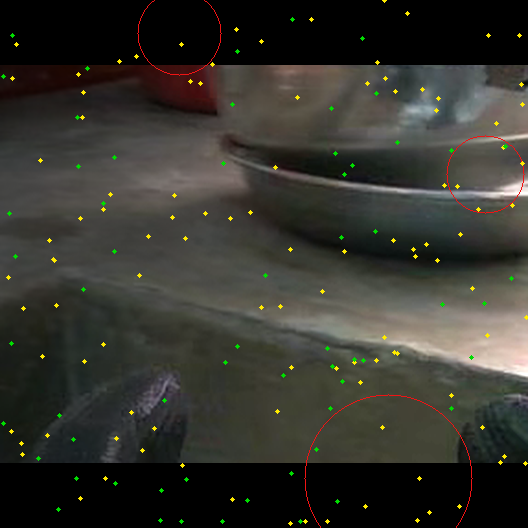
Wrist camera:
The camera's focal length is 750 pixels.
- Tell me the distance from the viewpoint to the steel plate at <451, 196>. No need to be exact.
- Roughly 237 millimetres
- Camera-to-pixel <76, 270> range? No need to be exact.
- Roughly 255 millimetres
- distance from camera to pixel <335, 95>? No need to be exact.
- Roughly 251 millimetres
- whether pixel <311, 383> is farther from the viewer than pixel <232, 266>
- No
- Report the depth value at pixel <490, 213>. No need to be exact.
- Roughly 242 millimetres
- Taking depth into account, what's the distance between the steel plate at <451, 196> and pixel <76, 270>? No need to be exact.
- Roughly 127 millimetres
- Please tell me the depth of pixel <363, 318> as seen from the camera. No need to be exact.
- Roughly 218 millimetres
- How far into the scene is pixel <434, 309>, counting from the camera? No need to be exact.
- Roughly 224 millimetres
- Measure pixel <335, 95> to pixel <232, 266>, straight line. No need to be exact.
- Roughly 66 millimetres
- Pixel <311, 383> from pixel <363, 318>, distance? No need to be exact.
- Roughly 24 millimetres
